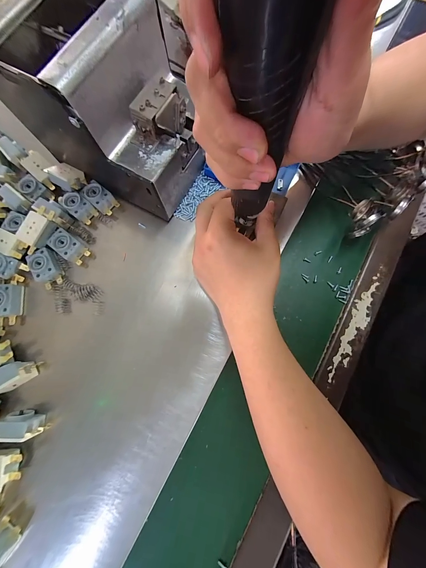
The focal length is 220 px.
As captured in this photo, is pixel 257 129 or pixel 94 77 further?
pixel 94 77

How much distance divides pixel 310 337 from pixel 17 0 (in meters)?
0.417

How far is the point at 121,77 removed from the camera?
19.3 cm

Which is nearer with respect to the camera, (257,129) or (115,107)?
(257,129)

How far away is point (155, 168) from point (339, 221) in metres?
0.240

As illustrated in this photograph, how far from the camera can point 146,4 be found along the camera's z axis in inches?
7.07

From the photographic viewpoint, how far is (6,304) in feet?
0.841

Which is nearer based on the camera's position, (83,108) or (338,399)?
(83,108)

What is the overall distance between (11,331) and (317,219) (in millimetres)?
417

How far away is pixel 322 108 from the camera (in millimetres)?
103

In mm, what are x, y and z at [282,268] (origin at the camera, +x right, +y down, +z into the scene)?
(93, -20, 293)

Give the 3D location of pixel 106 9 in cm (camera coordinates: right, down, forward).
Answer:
(-8.2, -21.1, 16.9)

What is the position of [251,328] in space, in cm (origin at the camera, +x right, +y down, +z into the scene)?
(3.5, 4.0, 20.0)

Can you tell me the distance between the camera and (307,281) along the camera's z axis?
287 millimetres

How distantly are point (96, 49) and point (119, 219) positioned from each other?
165 mm

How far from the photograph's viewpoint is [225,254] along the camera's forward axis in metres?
0.202

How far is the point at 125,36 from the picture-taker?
17.8 cm

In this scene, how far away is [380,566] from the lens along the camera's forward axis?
0.157 meters

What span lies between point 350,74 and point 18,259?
35.1 centimetres

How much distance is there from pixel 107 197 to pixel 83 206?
31mm

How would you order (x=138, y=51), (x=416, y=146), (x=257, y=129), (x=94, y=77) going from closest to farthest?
(x=257, y=129)
(x=94, y=77)
(x=138, y=51)
(x=416, y=146)

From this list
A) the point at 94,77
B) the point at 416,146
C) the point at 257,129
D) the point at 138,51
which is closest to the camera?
the point at 257,129

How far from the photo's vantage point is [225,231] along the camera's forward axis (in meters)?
0.203
